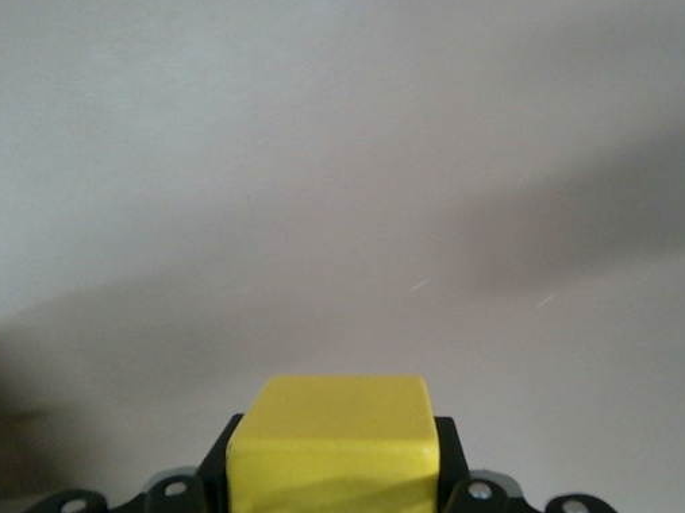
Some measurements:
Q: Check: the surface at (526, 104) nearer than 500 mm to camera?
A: yes
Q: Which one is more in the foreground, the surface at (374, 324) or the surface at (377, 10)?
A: surface at (377, 10)
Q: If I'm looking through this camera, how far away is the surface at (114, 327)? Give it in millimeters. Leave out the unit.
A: 433
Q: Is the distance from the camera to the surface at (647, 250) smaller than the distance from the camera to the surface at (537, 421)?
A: yes
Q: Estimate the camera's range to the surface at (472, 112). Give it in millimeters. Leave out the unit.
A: 316
